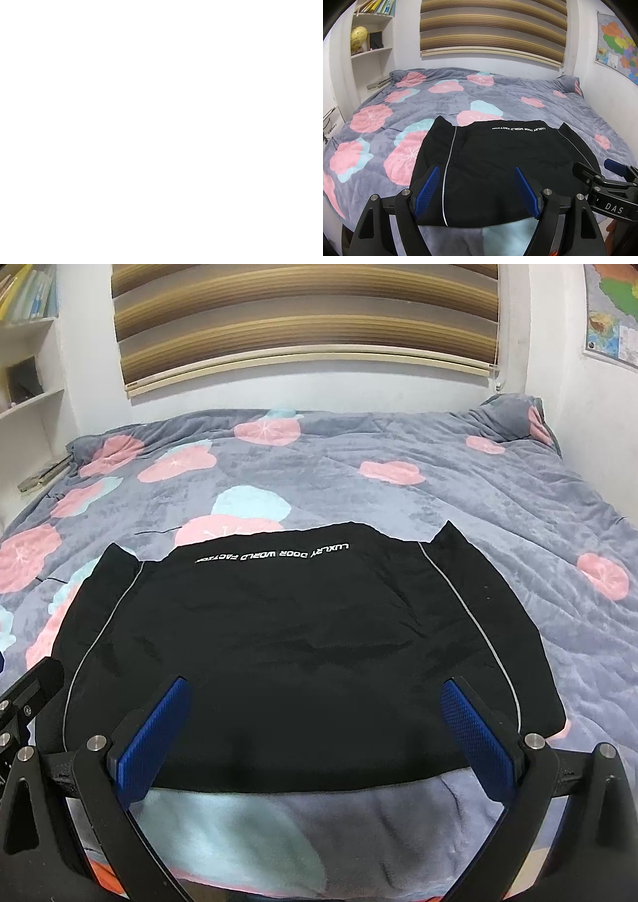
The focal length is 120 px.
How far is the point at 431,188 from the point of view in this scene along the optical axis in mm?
86

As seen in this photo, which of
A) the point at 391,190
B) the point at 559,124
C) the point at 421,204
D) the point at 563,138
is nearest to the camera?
the point at 421,204

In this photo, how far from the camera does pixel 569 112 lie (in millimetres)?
633

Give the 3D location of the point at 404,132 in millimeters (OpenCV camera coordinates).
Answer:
(-283, -10, 416)

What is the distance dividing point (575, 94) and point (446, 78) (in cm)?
116.2

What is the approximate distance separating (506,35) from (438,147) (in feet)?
3.425

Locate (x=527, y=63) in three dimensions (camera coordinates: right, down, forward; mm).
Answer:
(471, -669, 941)

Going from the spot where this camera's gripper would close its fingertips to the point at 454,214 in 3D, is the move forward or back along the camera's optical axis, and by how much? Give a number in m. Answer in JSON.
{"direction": "forward", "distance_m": 0.037}

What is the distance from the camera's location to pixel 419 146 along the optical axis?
0.370m

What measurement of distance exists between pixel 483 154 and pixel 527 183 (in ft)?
0.591

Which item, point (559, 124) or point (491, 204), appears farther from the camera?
point (559, 124)

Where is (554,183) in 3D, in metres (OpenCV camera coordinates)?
(0.159, 0.100, 0.202)

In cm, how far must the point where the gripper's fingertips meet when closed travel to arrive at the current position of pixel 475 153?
13.4

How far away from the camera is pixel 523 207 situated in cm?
18.2

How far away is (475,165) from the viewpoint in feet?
0.779

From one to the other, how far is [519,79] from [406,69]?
106.4 cm

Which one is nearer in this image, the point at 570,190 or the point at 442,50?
the point at 570,190

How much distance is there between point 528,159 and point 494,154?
79 millimetres

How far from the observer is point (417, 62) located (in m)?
0.888

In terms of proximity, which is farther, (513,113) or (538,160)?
(513,113)

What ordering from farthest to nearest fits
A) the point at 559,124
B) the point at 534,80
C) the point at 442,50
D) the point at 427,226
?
1. the point at 534,80
2. the point at 442,50
3. the point at 559,124
4. the point at 427,226

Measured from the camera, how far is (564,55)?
0.811 m

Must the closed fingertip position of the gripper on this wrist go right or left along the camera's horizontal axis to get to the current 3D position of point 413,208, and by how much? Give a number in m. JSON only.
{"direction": "left", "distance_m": 0.039}

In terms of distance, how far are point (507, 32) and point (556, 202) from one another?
1.149 metres

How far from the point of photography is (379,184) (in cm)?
22.9

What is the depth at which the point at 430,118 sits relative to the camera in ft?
1.602

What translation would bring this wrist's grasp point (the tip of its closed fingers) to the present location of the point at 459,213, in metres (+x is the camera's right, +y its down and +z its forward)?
(-0.030, 0.094, 0.038)
